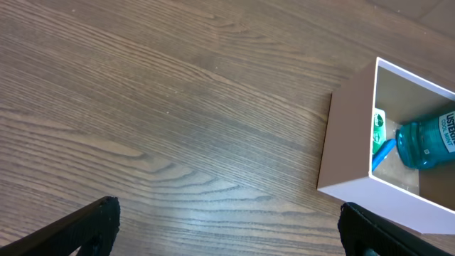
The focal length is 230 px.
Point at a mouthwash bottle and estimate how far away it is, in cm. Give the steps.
Pixel: (425, 137)
Opposite edges: (423, 121), (435, 165)
Size in the image = sqrt((435 - 423)^2 + (165 - 121)^2) = 46 px
Physical size ≈ 7.3 cm
Distance = focal length * physical size / size in the image = 230 * 7.3 / 46 = 36.5 cm
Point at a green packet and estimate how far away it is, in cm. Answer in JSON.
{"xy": [379, 114], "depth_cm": 39.1}
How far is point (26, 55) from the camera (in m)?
0.314
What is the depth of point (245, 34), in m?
0.424
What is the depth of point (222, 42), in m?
0.404
